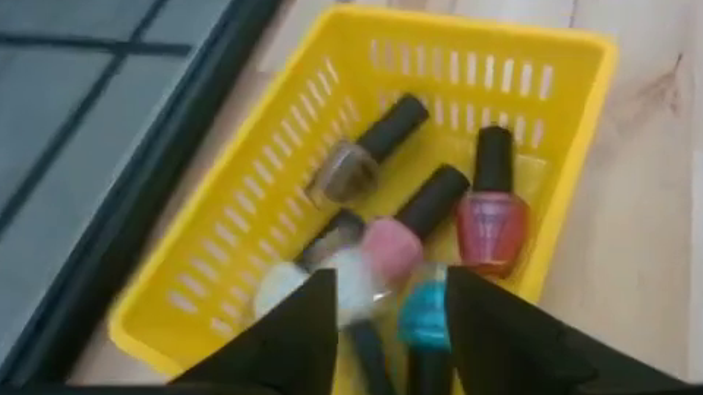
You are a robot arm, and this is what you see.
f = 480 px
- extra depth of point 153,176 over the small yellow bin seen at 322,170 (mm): 37
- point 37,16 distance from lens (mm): 2171
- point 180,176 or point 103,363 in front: point 103,363
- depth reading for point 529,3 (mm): 252
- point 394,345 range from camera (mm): 173
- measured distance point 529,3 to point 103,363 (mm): 273
